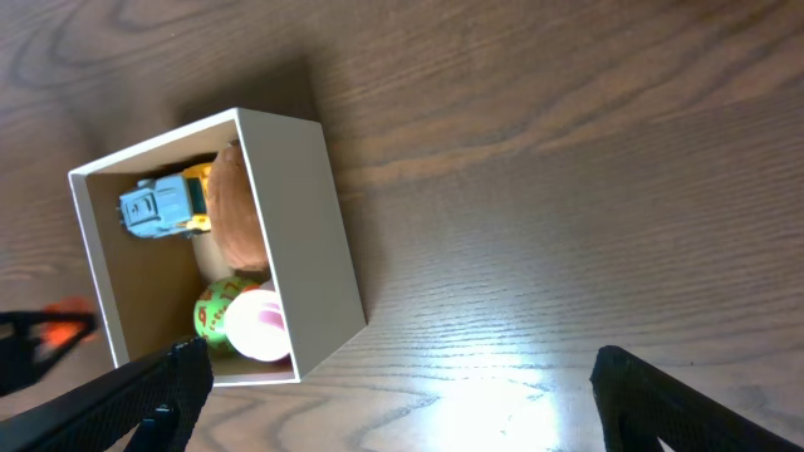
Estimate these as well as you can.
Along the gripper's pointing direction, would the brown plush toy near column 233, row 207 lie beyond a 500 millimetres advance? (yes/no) No.
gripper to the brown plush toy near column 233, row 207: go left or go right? That's left.
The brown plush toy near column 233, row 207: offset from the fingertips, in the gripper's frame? You'd move 120 millimetres left, 39 millimetres down and 198 millimetres forward.
